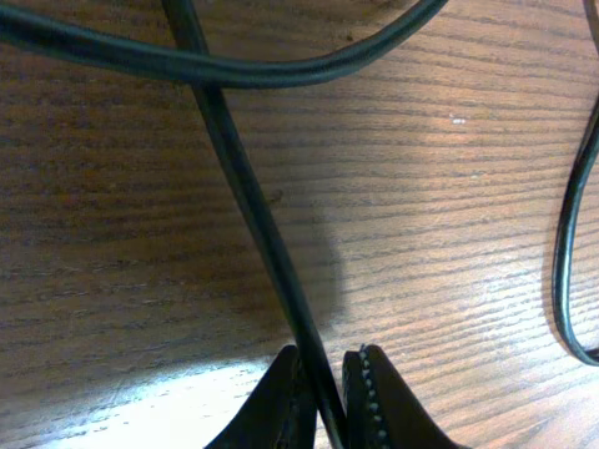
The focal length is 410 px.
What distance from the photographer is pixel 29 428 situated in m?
0.084

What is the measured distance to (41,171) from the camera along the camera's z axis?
7.4 cm

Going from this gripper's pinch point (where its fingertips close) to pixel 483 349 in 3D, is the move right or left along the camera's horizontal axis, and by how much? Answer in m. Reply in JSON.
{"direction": "right", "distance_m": 0.058}

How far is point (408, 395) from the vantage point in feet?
0.223

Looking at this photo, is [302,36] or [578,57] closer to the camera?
[302,36]

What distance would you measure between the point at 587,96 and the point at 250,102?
0.114m

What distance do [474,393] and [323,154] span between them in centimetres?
10.9

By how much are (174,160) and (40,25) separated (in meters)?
0.029

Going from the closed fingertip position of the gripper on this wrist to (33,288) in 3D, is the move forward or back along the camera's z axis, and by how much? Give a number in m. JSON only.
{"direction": "back", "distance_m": 0.017}

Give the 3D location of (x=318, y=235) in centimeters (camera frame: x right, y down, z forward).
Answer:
(0.5, 0.3, 9.9)

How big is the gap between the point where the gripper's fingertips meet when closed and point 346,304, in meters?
0.019

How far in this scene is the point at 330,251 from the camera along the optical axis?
0.101 meters

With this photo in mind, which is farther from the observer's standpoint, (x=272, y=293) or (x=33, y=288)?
(x=272, y=293)

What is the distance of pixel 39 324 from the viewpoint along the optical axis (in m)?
0.080

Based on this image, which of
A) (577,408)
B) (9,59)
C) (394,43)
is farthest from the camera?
(577,408)

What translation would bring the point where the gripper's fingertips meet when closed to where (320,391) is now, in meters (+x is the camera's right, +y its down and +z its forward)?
(-0.002, 0.004, -0.004)

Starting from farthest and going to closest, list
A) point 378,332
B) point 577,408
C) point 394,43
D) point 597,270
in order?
point 577,408, point 597,270, point 378,332, point 394,43

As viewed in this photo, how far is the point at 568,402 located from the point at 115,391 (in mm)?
189

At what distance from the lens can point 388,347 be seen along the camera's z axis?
118 mm

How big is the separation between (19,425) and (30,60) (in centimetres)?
6.9

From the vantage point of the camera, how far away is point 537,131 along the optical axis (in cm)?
12.0

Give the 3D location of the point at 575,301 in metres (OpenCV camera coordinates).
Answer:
(0.112, 0.031, 0.155)

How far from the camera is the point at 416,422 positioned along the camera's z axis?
6.0 centimetres

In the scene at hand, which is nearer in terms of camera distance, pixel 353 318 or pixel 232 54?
pixel 232 54

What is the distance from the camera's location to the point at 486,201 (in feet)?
0.390

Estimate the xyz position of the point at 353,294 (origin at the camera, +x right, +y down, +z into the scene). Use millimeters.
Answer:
(15, 19, 108)
